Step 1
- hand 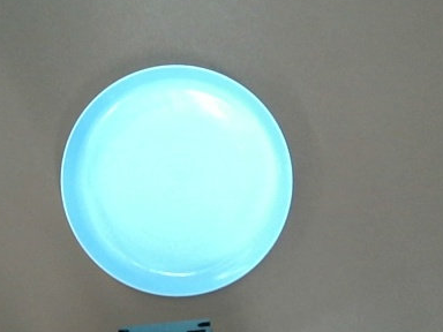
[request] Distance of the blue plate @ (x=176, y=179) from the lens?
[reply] 37.5 cm.
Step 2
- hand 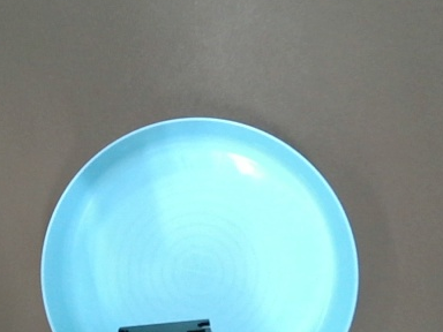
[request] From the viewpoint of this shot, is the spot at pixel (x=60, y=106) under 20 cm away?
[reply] No.
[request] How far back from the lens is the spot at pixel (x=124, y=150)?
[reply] 26.7 cm.
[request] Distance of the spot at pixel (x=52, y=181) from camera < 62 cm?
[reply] Yes.
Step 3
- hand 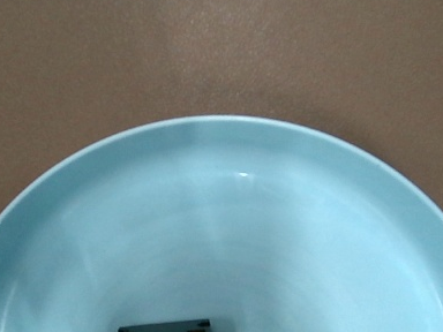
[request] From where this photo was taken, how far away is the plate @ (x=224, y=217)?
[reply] 15.3 cm.
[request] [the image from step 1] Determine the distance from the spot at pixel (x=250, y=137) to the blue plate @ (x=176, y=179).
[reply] 7.0 cm.
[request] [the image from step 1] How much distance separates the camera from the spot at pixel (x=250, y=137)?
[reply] 37.5 cm.
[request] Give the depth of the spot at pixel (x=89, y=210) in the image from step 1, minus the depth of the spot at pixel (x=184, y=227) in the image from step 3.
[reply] 21.5 cm.
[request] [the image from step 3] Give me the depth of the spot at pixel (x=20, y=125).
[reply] 15.5 cm.
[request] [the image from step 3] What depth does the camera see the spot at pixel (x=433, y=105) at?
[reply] 16.0 cm.
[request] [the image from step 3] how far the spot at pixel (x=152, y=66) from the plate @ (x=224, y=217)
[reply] 5.8 cm.
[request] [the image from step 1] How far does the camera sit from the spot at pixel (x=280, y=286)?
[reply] 38.7 cm.
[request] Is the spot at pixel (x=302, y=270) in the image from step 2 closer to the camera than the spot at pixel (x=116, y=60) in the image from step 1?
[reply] Yes.
